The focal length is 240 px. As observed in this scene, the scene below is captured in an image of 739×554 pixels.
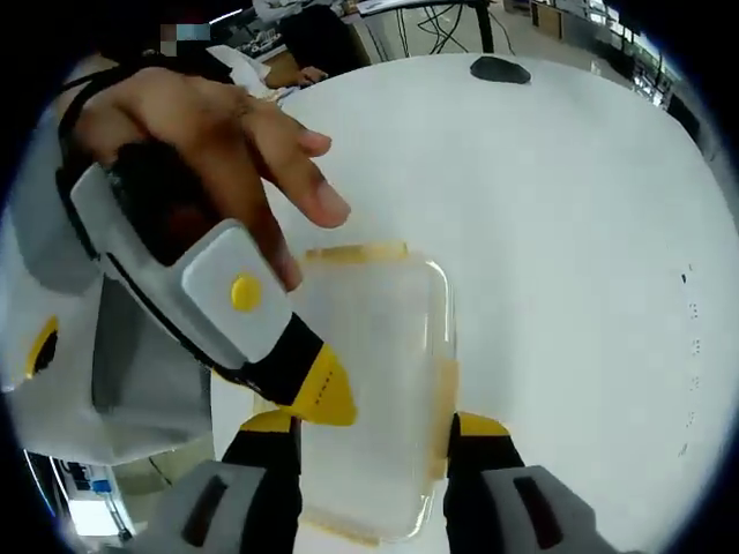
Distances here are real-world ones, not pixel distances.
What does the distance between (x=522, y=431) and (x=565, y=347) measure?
0.236ft

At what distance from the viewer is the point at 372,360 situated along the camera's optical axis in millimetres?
191

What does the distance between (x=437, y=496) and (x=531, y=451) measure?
3.29 inches

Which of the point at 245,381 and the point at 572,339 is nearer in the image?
the point at 245,381

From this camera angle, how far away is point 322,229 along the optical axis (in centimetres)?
24.3

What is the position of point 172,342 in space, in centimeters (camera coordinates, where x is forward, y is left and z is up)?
(24.7, 27.1, -6.6)

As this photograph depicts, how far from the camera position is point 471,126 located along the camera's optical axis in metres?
0.220

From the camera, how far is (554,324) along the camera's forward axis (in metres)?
0.149

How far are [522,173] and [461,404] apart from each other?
22.2cm

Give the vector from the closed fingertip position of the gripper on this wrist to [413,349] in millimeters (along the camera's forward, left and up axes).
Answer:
(55, -22, 13)

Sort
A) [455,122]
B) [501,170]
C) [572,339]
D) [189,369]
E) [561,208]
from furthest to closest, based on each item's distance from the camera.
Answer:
[189,369], [455,122], [501,170], [561,208], [572,339]

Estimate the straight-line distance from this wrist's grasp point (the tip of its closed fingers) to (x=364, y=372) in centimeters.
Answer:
6.5

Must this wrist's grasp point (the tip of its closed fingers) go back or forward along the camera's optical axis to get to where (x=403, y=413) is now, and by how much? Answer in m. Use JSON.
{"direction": "forward", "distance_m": 0.044}

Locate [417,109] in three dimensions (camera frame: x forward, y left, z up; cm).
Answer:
(25.4, -6.3, 25.0)

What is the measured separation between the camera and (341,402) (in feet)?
0.276

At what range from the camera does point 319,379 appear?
0.239 feet

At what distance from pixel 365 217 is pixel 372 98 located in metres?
0.242

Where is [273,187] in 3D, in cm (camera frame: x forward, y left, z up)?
(29.7, 13.6, 14.9)

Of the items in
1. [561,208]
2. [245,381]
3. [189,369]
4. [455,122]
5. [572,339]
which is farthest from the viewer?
[189,369]

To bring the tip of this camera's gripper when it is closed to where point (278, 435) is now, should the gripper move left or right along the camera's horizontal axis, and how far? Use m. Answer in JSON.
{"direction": "left", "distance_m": 0.047}

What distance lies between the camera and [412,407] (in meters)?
0.170

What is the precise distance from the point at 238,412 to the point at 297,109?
0.515 metres

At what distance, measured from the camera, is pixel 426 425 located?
0.163 metres

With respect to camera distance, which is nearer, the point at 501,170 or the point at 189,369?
the point at 501,170

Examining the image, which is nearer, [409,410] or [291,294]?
[409,410]

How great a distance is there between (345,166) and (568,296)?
0.267m

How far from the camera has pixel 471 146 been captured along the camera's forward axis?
21.3 cm
